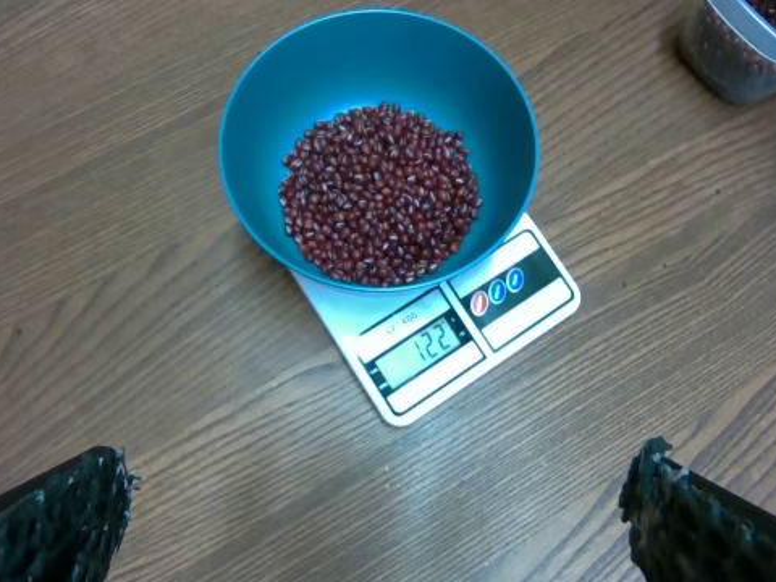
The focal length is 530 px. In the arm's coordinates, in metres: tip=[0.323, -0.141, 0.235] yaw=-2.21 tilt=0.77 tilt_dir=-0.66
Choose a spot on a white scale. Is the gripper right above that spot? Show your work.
White scale: at (425, 338)
Where the gripper would land: (372, 468)
Offset right in the image ≈ 0.033 m
Offset up in the image ≈ 0.078 m
Image right, in the arm's axes = (cos(yaw), sin(yaw)) = (cos(-2.21), sin(-2.21)) = (-0.597, -0.803)
Image up, in the arm's axes = (-sin(yaw), cos(yaw)) = (0.803, -0.597)
Move = offset right · image right + offset up · image up = 0.033 · (-0.597, -0.803) + 0.078 · (0.803, -0.597) = (0.043, -0.073) m
Goal = tip + move = (0.323, -0.141) + (0.043, -0.073) = (0.366, -0.214) m
Length of the move = √(0.043² + (-0.073)²) = 0.085 m
Lined up (within 0.02 m)? 0.085 ≥ 0.02, so no
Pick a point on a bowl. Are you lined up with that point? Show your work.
Bowl: at (366, 57)
Where the gripper would land: (372, 468)
Offset right in the image ≈ -0.008 m
Offset up in the image ≈ 0.240 m
Image right, in the arm's axes = (cos(yaw), sin(yaw)) = (cos(-2.21), sin(-2.21)) = (-0.597, -0.803)
Image up, in the arm's axes = (-sin(yaw), cos(yaw)) = (0.803, -0.597)
Move = offset right · image right + offset up · image up = -0.008 · (-0.597, -0.803) + 0.240 · (0.803, -0.597) = (0.197, -0.137) m
Goal = tip + move = (0.323, -0.141) + (0.197, -0.137) = (0.520, -0.278) m
Length of the move = √(0.197² + (-0.137)²) = 0.240 m
Lined up (within 0.02 m)? 0.240 ≥ 0.02, so no
